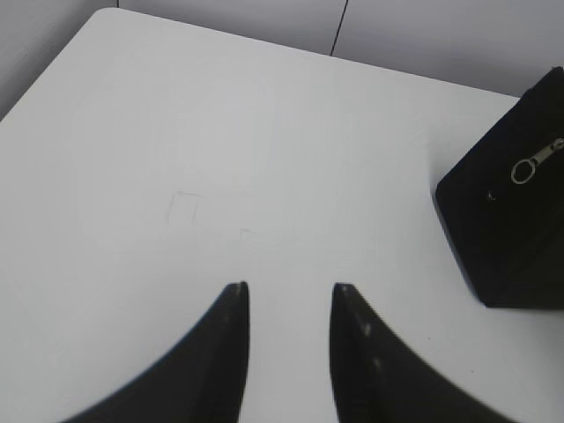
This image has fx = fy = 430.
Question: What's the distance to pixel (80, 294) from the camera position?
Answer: 317 mm

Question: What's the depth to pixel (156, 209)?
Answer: 377 mm

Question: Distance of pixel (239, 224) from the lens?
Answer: 386 mm

